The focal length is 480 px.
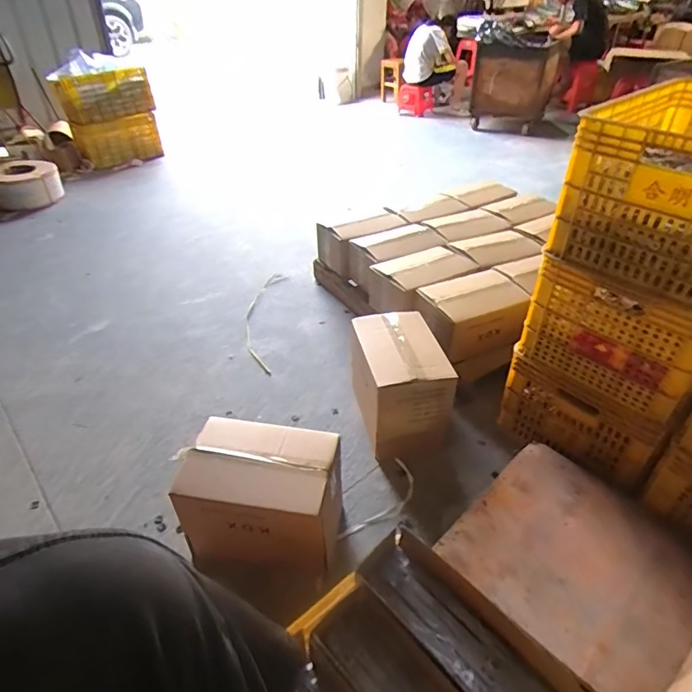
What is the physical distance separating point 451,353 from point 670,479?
67.3cm

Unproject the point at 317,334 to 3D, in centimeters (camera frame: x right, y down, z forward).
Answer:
(-11.2, -4.4, 189.3)

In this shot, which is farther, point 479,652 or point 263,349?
point 263,349

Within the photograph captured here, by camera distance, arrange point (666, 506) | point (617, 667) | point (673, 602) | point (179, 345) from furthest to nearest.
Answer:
point (179, 345)
point (666, 506)
point (673, 602)
point (617, 667)

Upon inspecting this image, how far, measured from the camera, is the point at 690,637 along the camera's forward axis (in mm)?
929

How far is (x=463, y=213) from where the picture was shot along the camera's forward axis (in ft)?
6.922

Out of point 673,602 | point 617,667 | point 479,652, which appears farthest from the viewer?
point 673,602

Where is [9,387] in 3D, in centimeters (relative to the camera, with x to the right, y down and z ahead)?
(-107.4, 13.3, 153.5)

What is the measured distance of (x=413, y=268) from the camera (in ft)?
5.725

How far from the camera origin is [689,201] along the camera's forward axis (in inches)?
33.88

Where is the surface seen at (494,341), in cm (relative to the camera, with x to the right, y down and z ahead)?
(48.7, -1.5, 157.5)

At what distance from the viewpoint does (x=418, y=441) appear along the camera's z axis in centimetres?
140.2

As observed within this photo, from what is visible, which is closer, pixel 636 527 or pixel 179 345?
pixel 636 527

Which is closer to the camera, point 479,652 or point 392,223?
point 479,652

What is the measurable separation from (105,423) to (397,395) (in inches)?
36.06

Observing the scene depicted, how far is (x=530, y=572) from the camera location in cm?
102.7

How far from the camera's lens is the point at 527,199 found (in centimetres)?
217.2

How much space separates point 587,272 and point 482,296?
0.512 metres

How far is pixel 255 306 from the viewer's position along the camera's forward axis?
2004 millimetres

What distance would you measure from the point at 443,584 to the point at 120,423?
3.847ft

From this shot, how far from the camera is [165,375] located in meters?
1.705

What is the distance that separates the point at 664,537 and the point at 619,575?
18.9cm

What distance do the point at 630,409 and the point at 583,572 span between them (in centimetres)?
39.3
